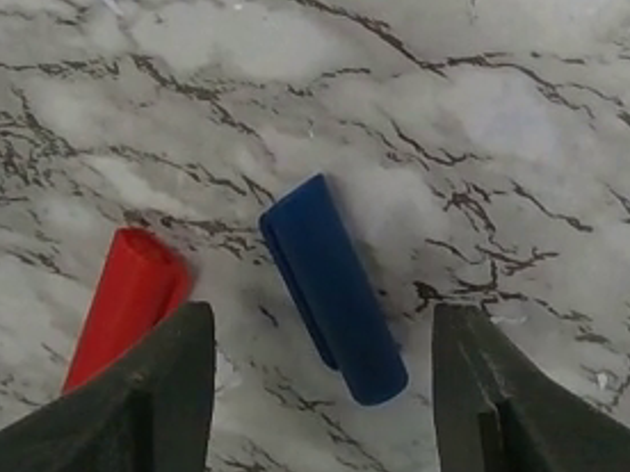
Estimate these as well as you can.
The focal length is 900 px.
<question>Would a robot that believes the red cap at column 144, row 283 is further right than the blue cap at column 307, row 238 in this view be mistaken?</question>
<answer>yes</answer>
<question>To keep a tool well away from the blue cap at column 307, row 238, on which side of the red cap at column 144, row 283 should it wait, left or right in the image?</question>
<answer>left</answer>
